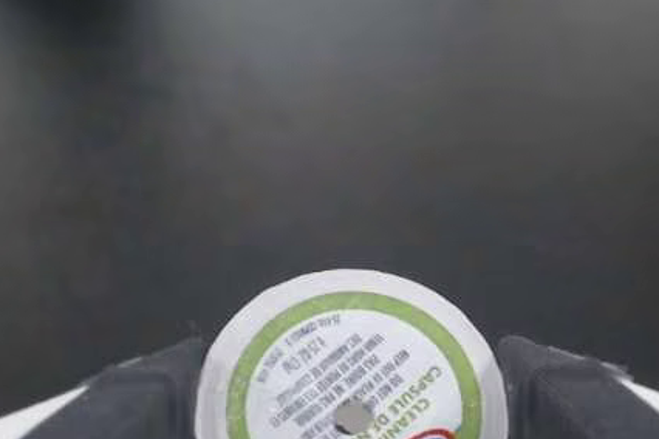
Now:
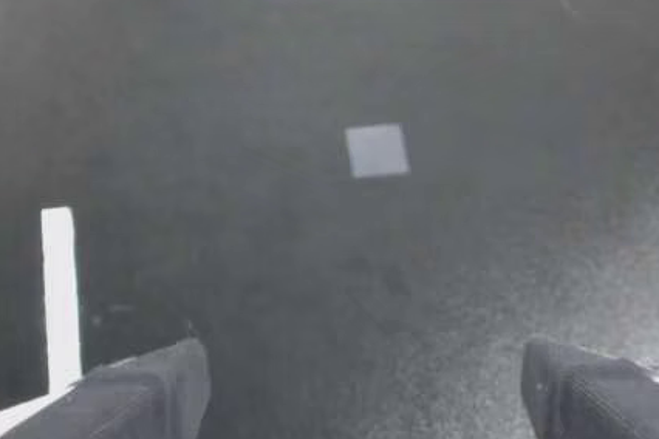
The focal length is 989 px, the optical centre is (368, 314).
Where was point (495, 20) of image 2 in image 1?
[439, 261]
